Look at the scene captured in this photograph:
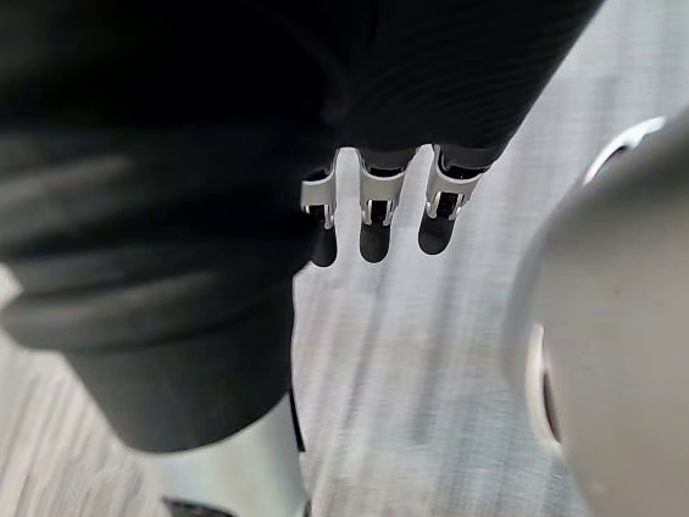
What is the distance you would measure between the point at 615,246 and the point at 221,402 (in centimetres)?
12.9

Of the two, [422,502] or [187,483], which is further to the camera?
[422,502]

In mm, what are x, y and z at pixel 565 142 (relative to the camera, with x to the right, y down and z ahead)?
(360, -188, 610)

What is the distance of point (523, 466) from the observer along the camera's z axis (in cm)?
51.4

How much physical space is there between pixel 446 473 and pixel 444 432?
0.060 meters

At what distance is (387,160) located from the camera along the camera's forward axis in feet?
0.394

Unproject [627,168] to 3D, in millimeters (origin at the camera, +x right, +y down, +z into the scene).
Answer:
(97, -31, 127)

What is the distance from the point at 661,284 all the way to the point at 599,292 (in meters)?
0.018

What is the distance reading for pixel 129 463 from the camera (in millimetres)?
749

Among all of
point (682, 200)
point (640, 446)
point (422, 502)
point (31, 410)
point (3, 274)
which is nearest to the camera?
point (640, 446)

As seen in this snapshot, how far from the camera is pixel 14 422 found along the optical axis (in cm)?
89.2

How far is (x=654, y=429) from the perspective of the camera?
0.269 feet

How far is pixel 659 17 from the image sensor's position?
594 mm

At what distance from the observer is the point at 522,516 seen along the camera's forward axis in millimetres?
496

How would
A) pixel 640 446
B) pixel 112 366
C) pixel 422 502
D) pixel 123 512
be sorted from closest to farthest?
pixel 112 366, pixel 640 446, pixel 422 502, pixel 123 512

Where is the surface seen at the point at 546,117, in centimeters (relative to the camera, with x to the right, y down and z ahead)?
(34.0, -23.5, 63.2)

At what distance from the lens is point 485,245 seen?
624mm

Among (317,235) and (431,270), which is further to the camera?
(431,270)

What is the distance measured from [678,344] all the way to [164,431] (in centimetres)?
13.3

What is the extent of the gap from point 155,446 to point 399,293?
616mm

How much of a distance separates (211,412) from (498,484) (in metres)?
0.606

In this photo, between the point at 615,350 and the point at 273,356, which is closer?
the point at 273,356

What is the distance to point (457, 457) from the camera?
1.793 ft
